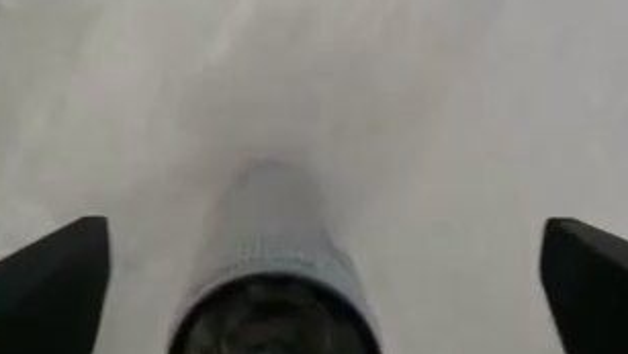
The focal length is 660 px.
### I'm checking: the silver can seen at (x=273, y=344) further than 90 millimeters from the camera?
Yes

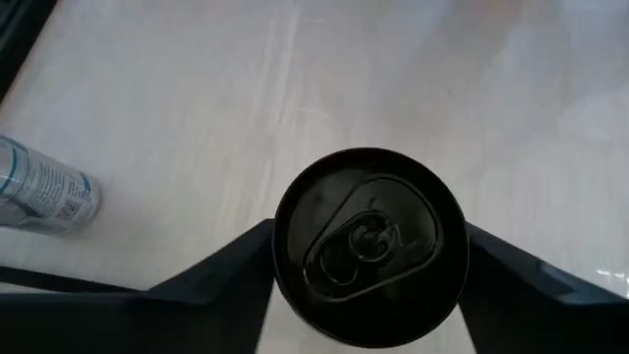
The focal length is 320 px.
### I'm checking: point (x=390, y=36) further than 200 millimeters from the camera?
Yes

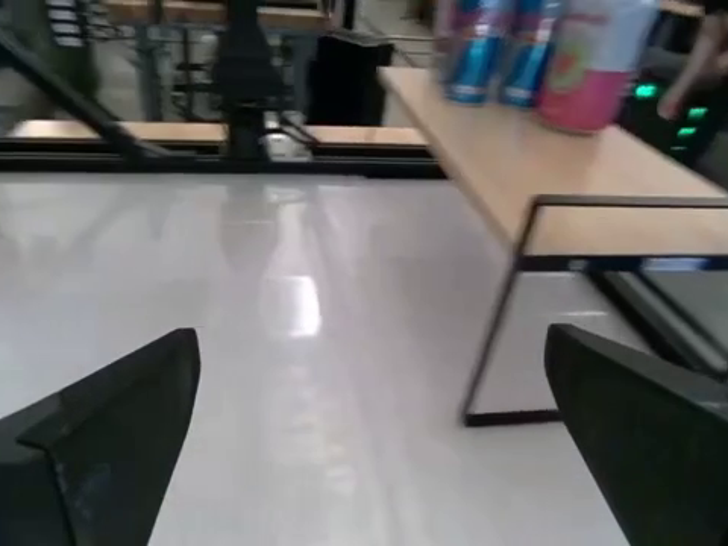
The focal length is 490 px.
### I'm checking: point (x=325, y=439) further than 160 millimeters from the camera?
Yes

